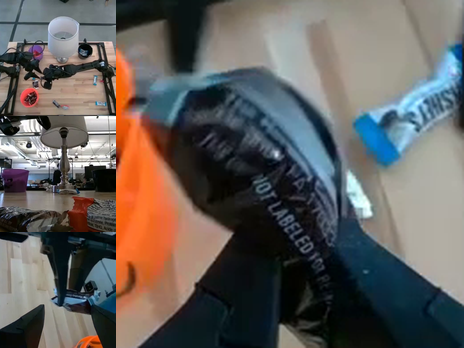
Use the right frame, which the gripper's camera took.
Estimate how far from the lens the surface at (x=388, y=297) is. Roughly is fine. Around 7 cm
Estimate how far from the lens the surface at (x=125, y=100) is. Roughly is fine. Around 29 cm
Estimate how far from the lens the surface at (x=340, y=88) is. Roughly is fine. Around 38 cm
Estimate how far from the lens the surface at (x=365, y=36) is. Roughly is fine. Around 39 cm
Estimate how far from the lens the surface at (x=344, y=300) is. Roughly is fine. Around 8 cm
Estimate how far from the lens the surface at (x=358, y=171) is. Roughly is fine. Around 35 cm
